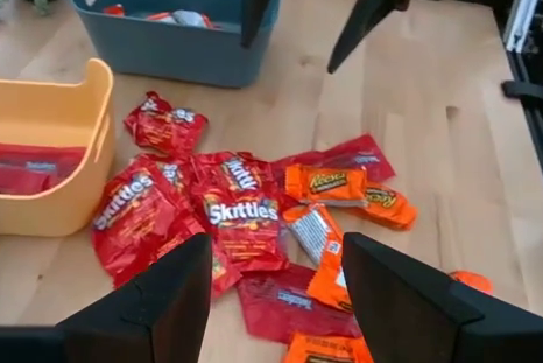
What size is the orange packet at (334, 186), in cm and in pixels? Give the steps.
Physical size ≈ 6.9 cm
Opposite edges: (286, 182), (365, 189)
Size in pixels = sqrt((365 - 286)^2 + (189 - 182)^2) = 79 px
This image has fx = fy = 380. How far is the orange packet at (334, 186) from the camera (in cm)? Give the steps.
Depth = focal length * physical size / size in pixels = 380 * 6.9 / 79 = 33.2 cm
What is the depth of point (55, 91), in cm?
33.4
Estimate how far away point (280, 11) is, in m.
0.519
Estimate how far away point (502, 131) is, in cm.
40.9
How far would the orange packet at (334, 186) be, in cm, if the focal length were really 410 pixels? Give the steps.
Depth = focal length * physical size / size in pixels = 410 * 6.9 / 79 = 35.8 cm
